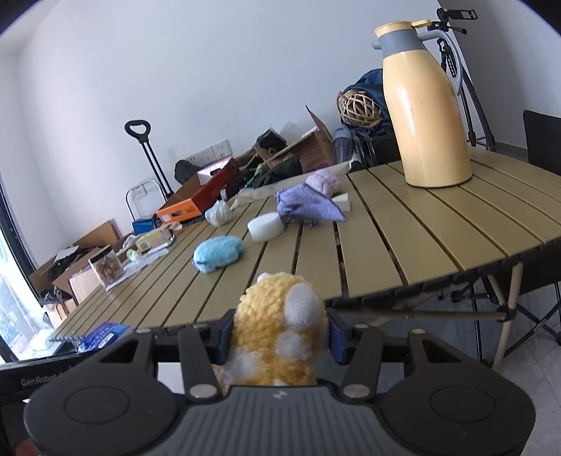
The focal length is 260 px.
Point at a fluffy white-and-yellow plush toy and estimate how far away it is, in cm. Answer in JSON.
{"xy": [279, 333], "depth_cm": 10.6}
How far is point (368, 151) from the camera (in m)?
0.666
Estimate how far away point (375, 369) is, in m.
0.066
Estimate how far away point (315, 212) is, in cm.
44.3
